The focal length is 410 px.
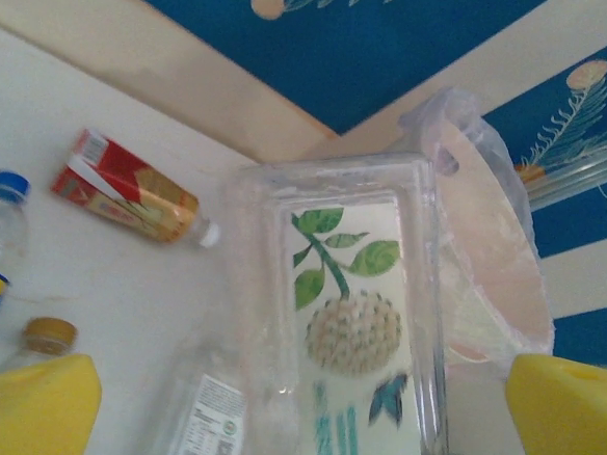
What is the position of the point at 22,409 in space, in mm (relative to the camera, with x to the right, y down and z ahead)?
(-47, 31, 68)

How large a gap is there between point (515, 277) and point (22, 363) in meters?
0.525

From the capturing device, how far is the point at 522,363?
0.091 metres

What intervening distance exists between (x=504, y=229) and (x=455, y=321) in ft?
0.814

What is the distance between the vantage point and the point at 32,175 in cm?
40.0

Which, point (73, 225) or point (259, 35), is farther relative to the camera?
point (259, 35)

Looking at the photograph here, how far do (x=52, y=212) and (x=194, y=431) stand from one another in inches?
10.00

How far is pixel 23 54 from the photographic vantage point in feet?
1.450

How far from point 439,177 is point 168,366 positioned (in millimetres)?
399

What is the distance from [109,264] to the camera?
424mm

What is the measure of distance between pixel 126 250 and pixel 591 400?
1.461 feet

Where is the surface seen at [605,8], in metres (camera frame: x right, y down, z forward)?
(0.350, -0.254, 0.473)

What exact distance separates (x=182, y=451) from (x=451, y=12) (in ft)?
1.744

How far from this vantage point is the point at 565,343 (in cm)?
69.9

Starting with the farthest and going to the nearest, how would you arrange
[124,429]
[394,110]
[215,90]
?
[394,110] → [215,90] → [124,429]

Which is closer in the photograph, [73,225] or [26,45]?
[73,225]

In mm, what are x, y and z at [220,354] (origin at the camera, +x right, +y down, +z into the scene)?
(-86, 132, 423)

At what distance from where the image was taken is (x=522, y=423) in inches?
3.59

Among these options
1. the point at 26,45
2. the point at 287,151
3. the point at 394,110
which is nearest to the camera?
the point at 26,45

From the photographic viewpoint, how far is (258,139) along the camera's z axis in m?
0.634

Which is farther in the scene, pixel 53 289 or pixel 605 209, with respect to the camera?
pixel 605 209

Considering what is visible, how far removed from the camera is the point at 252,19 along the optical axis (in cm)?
45.5

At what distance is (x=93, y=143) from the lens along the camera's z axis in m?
0.390
